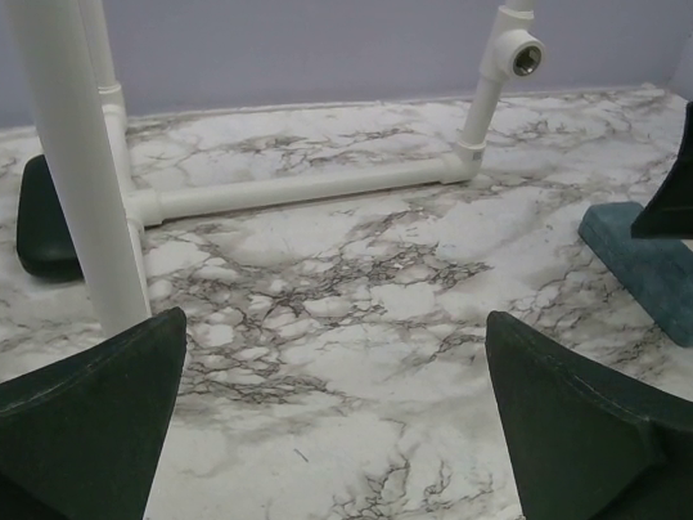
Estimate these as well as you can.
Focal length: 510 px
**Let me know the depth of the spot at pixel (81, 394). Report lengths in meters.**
Approximately 0.093 m

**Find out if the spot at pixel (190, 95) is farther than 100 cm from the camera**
No

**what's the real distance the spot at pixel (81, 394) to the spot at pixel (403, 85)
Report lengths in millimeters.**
Approximately 701 mm

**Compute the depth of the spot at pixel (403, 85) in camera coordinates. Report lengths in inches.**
Approximately 28.5 in

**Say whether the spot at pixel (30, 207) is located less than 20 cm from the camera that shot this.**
No

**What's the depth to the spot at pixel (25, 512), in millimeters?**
Approximately 78 mm

